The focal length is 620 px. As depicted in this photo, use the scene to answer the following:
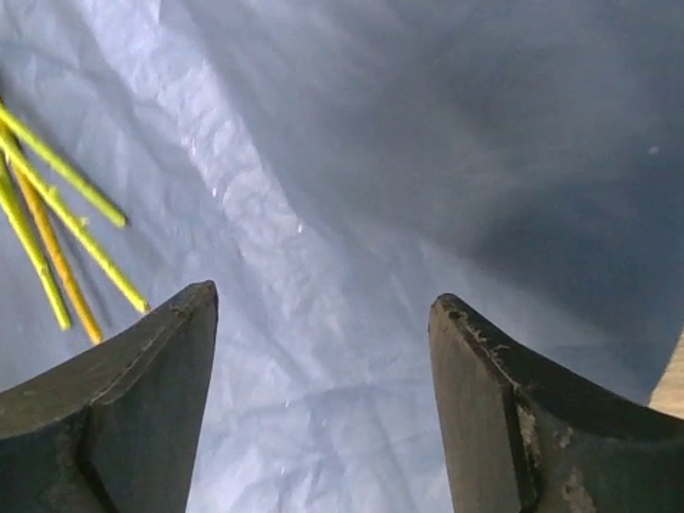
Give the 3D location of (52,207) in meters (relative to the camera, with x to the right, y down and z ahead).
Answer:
(-0.131, -0.022, 0.278)

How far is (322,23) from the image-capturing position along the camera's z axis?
0.19 meters

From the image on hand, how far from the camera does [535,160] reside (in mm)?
172

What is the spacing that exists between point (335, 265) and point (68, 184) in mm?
133

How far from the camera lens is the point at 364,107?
7.49 inches

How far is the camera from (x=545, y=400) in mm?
81

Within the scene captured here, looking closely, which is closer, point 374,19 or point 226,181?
point 374,19

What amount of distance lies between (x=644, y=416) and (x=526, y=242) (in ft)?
0.36

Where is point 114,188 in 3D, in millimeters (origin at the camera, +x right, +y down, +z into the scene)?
(-95, -28, 256)

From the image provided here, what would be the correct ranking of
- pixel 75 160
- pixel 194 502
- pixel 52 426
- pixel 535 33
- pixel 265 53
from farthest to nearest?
pixel 194 502 > pixel 75 160 > pixel 265 53 > pixel 535 33 > pixel 52 426

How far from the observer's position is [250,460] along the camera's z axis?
278 millimetres

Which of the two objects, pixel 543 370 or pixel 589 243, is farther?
pixel 589 243

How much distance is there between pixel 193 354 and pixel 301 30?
0.11 meters

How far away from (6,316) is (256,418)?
159 mm

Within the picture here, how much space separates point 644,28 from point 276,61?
10.7cm

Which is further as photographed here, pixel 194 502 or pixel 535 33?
pixel 194 502

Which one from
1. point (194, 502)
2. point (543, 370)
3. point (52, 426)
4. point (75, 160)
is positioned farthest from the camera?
point (194, 502)

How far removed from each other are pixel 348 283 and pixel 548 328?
67 millimetres

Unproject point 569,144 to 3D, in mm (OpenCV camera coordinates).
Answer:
(61, -30, 167)

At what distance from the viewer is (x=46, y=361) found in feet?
1.07

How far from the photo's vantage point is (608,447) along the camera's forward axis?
5.5 centimetres

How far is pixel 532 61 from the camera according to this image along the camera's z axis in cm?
16.4

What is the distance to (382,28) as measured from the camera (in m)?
0.18
